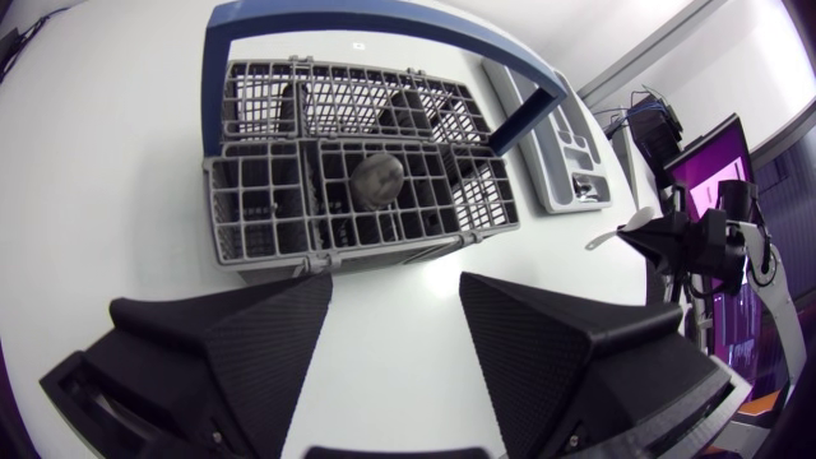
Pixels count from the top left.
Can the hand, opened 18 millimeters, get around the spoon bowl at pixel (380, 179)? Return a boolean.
False

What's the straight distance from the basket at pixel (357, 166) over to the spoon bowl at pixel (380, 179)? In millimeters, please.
~19 millimeters

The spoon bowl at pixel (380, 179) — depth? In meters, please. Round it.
~0.15 meters

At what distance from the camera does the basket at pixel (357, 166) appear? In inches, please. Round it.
~6 inches

